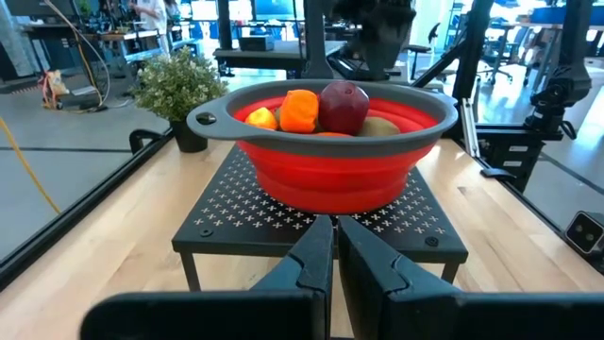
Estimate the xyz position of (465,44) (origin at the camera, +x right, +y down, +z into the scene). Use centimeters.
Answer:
(36.1, -28.7, 67.8)

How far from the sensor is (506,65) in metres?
4.545

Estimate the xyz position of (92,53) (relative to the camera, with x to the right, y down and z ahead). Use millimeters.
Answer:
(-2891, -1628, 4109)

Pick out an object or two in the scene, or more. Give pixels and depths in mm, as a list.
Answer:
- fruit (321, 106): 274 mm

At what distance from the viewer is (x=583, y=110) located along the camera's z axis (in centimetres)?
325.5

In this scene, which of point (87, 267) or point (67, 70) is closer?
point (87, 267)

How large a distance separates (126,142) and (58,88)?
1.736 m

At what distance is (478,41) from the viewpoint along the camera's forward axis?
0.670m

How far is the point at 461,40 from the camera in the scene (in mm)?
679

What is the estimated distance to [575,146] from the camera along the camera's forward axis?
2.884m

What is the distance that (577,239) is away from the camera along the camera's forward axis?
1.349ft

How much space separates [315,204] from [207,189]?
0.114m

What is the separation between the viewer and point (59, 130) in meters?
3.273

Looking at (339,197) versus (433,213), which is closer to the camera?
(339,197)

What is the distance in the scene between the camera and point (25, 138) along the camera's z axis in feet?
10.066

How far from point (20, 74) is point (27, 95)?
0.616 m

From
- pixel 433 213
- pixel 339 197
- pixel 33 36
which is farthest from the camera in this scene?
pixel 33 36

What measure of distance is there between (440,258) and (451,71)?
67.6cm
